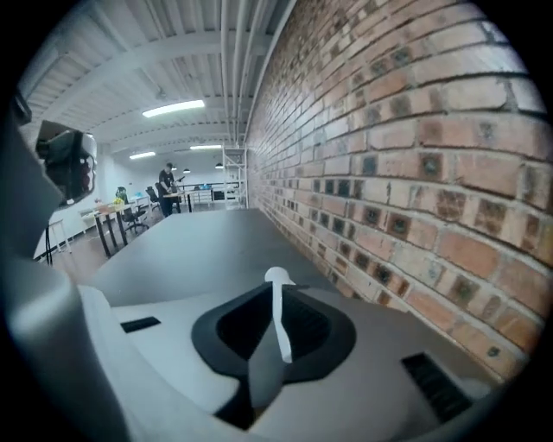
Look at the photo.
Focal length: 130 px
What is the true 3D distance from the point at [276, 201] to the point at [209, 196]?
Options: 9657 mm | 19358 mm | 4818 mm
4818 mm
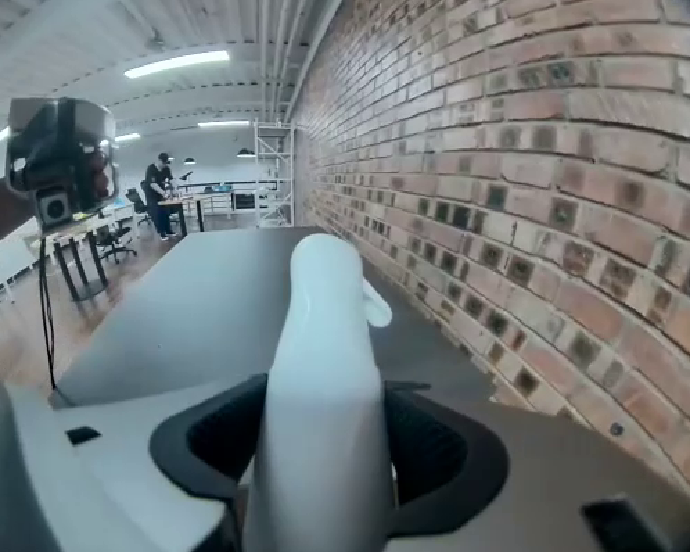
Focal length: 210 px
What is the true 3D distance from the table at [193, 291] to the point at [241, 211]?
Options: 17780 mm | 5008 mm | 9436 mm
5008 mm
